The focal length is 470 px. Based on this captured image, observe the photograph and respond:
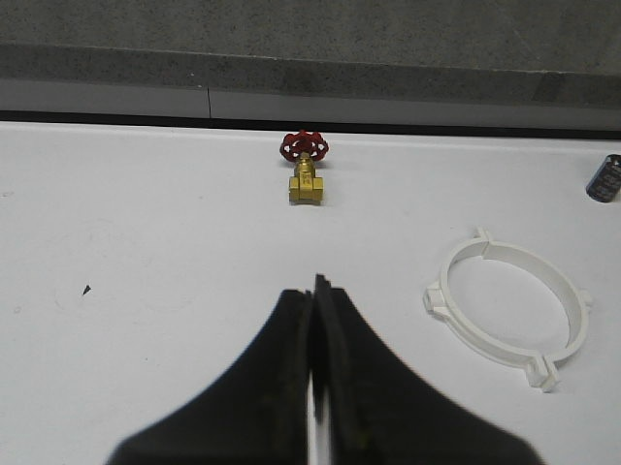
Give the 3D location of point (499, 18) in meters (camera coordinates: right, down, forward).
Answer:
(0.231, -0.237, 0.591)

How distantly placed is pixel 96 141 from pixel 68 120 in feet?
0.178

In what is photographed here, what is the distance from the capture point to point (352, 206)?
494 millimetres

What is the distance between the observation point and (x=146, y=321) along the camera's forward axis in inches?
15.08

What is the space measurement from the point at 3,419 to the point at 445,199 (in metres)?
0.429

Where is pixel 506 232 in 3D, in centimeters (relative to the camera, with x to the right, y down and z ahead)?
(19.8, 2.2, 48.4)

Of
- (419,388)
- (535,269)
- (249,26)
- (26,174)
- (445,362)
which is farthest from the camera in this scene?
(249,26)

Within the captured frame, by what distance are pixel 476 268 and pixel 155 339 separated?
11.45 inches

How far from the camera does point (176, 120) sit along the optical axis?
0.568m

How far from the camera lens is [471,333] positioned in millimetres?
384

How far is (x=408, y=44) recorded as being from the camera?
54.8cm

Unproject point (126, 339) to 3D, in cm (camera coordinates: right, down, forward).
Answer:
(-14.3, 10.0, 37.0)

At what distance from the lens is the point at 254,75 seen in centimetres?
51.8

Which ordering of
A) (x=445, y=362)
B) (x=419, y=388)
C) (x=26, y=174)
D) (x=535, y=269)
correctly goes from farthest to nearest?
(x=26, y=174), (x=535, y=269), (x=445, y=362), (x=419, y=388)

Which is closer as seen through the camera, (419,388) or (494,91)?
(419,388)

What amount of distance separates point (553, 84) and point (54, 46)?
0.538 m

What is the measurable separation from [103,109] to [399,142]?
0.347m

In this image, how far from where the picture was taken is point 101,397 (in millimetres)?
339

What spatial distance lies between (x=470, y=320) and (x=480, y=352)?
0.032m

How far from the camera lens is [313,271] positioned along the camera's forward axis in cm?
43.2

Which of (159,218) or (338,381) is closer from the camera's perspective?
(338,381)

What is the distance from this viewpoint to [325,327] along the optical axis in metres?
0.099

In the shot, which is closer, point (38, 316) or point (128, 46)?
point (38, 316)
